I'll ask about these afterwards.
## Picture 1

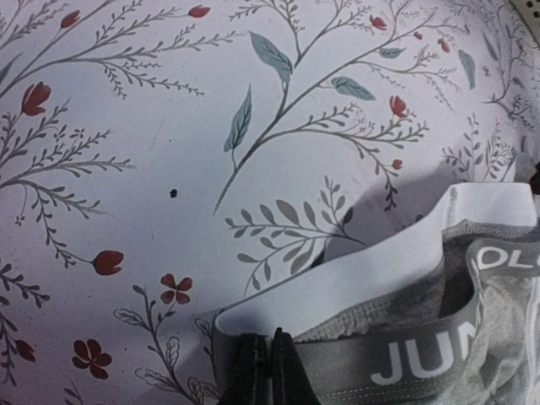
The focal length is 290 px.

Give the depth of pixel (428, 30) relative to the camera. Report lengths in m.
0.144 m
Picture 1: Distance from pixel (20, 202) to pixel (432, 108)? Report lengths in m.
0.198 m
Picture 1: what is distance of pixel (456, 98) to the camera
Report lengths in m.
0.141 m
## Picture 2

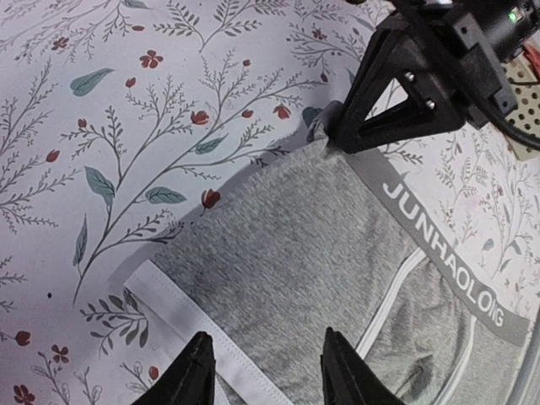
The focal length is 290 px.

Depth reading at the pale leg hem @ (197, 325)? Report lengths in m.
0.140 m
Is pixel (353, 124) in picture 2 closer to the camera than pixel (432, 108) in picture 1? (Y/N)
N
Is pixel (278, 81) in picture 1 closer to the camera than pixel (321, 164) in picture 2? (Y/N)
Y
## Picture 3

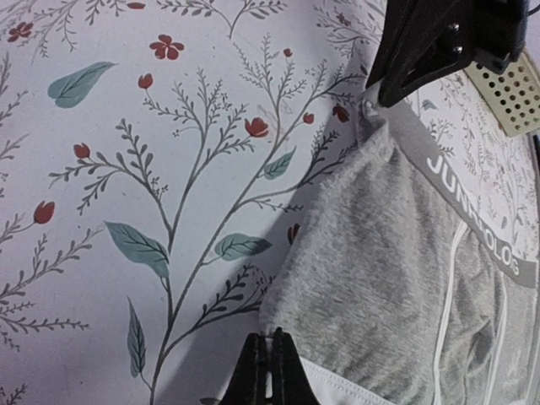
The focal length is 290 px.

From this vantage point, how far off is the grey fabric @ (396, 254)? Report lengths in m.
0.129 m
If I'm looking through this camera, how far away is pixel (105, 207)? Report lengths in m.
0.094 m
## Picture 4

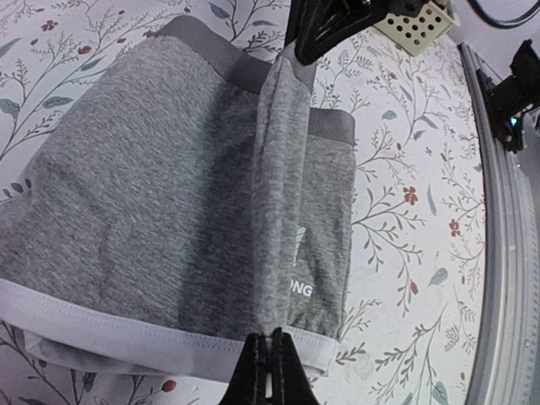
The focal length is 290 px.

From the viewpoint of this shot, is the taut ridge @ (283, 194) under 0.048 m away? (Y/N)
N
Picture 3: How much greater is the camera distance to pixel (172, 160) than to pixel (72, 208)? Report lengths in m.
0.021 m
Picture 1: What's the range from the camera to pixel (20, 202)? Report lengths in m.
0.082 m
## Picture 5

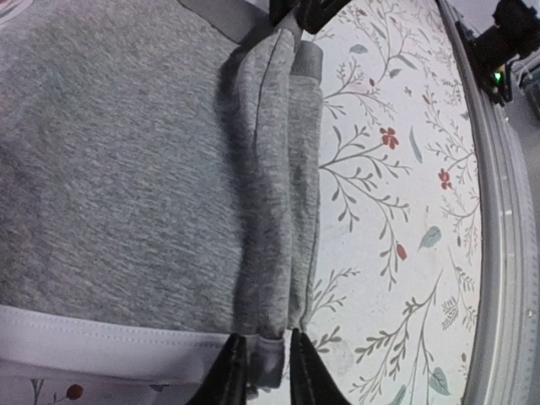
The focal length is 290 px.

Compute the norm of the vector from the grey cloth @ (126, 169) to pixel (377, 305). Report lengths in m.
0.137 m
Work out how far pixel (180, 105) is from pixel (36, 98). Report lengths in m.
0.068 m
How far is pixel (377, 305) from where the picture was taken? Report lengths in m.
0.138 m
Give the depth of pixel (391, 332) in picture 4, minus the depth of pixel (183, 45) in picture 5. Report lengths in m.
0.036 m
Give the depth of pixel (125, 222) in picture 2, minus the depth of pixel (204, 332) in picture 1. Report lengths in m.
0.050 m
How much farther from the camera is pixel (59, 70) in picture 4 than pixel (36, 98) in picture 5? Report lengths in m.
0.067 m
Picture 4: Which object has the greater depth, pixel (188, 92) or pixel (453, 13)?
pixel (453, 13)
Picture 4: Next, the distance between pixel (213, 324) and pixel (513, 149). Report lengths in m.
0.500 m
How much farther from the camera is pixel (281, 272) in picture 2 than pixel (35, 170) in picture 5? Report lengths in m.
0.073 m
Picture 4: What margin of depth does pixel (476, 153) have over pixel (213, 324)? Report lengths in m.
0.181 m
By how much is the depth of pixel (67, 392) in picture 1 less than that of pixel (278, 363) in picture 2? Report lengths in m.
0.065 m
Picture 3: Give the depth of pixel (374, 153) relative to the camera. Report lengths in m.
0.145 m
